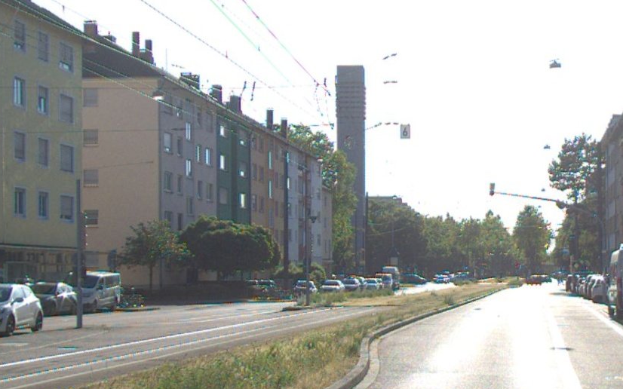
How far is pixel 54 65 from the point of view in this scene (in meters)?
72.0

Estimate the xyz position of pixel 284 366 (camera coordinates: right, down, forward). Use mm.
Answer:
(-337, 2106, 15718)

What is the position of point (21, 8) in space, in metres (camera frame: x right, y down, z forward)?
(-15.19, -9.30, 67.48)

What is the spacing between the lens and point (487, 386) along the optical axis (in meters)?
16.9

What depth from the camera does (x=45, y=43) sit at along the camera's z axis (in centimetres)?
7112

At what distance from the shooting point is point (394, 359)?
21.5 meters

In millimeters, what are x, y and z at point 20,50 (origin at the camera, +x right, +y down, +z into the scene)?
(-15330, -7242, 67881)

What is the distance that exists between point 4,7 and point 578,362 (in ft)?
162

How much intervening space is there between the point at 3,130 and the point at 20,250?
5.91 metres

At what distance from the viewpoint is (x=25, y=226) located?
6748 cm

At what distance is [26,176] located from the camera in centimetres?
6774

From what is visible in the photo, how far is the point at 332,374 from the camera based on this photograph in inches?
658

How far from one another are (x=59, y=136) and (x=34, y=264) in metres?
8.04

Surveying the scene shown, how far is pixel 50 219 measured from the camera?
70.8 m

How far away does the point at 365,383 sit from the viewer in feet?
56.0

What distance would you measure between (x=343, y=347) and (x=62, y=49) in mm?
55564
